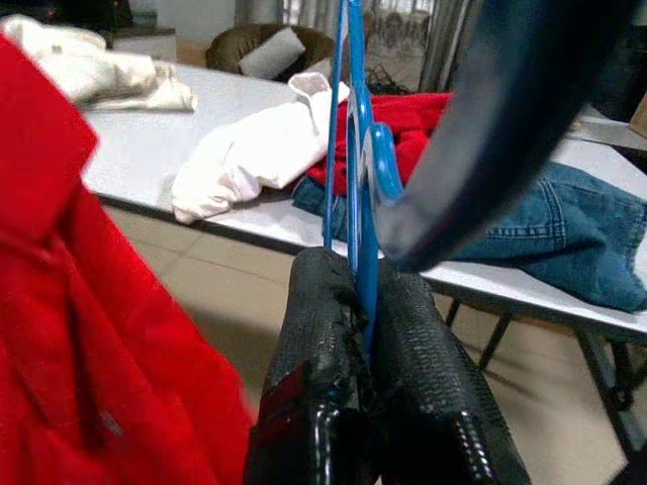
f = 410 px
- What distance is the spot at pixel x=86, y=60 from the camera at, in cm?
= 61.5
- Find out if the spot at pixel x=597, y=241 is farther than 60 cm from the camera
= Nope.
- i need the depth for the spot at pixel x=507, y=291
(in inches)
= 13.9
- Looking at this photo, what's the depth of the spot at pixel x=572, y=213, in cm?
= 35.3
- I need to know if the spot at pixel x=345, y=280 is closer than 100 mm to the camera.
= Yep.
